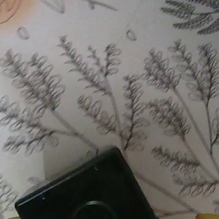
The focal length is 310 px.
Query: I need to know if the point at (2, 85) is closer than 60 mm to the camera. True or false?
Result: false
Query: For the point at (118, 154) and the point at (26, 90), whose distance to the camera is larger?
Result: the point at (26, 90)
Query: Please report the distance between the lens and the point at (64, 120).
Result: about 106 mm
